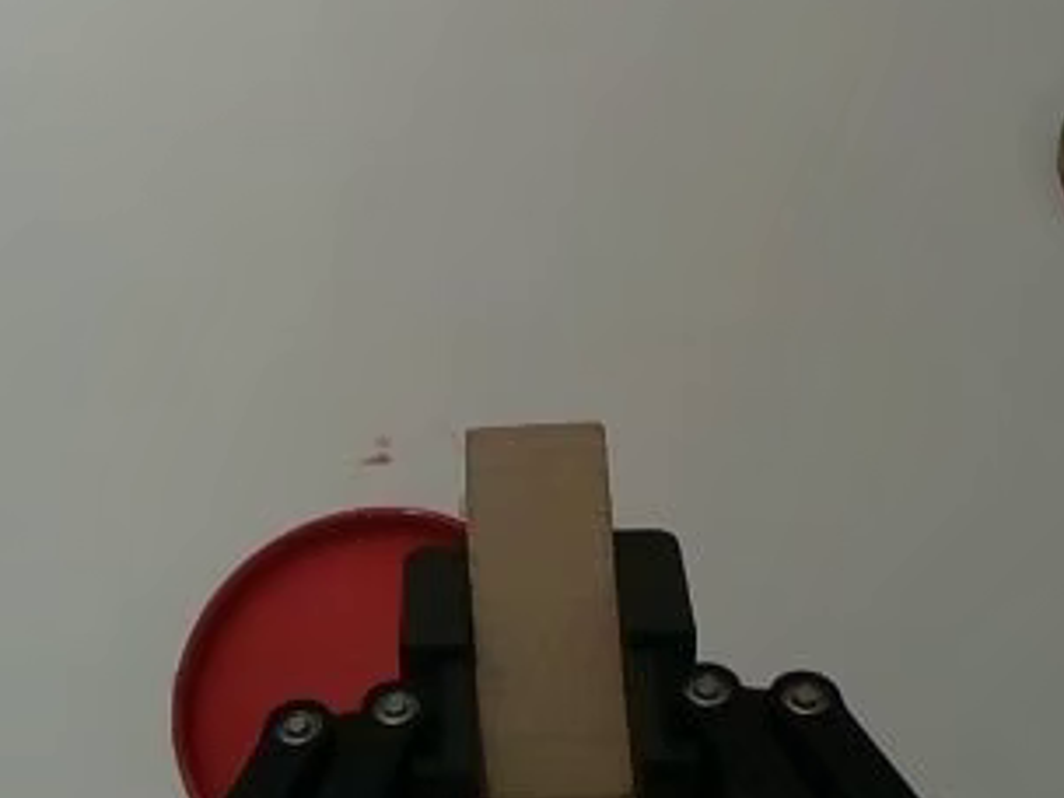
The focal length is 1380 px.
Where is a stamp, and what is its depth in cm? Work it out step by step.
Location: (544, 617)
Endpoints: (474, 633), (621, 625)
Span in the image = sqrt((621 - 474)^2 + (633 - 625)^2) = 147 px
Actual span: about 1.7 cm
Distance = focal length * actual span / span in the image = 1380 * 1.7 / 147 = 16.0 cm
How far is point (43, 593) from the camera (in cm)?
23.3
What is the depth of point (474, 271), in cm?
27.4
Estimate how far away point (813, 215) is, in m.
0.282
